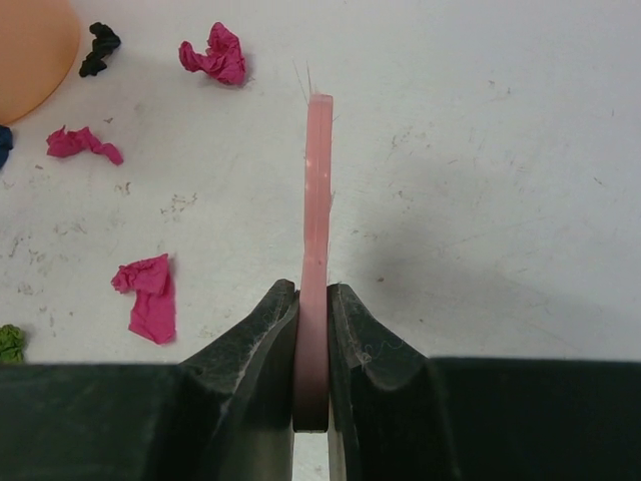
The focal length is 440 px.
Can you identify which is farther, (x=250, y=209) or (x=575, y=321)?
(x=250, y=209)

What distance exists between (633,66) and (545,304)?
214 mm

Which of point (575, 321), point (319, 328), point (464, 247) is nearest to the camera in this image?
point (319, 328)

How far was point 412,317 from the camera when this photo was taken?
31.9 cm

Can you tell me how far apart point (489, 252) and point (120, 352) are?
1.017 ft

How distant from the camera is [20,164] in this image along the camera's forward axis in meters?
0.481

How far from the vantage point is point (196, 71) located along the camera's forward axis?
441 mm

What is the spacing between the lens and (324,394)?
0.367ft

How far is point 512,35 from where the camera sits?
385 millimetres

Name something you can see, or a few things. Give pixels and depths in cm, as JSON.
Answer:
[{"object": "black scrap", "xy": [102, 46], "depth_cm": 50.0}]

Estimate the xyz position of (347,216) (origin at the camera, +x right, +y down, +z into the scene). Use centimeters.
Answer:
(2.2, -1.9, 36.0)

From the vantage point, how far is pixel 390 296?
0.328 m

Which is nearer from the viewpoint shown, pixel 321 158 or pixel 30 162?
pixel 321 158

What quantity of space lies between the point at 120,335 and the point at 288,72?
0.292m

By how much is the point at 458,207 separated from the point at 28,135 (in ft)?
1.574

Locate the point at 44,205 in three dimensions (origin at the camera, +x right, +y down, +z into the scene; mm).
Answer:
(-288, -36, 450)

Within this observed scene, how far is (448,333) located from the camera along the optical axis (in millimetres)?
309

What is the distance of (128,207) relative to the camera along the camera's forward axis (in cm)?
42.1
